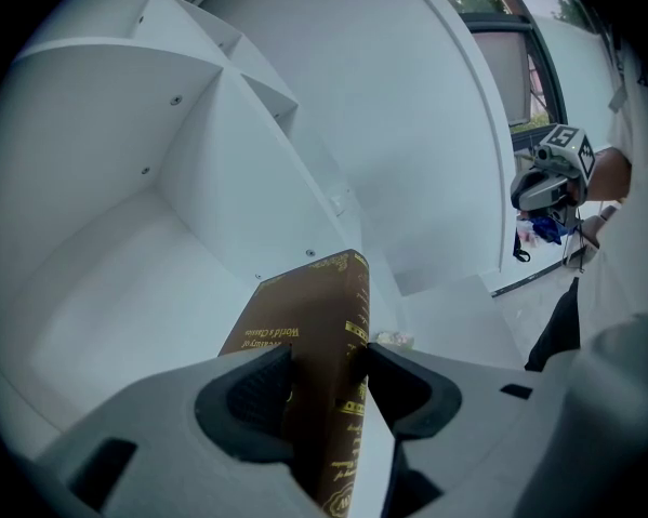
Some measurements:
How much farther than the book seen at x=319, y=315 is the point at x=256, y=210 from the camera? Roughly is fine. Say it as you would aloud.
ten centimetres
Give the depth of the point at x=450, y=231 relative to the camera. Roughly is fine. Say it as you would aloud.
eighty centimetres
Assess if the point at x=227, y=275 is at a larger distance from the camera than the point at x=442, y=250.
no
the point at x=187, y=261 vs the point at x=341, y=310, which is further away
the point at x=187, y=261
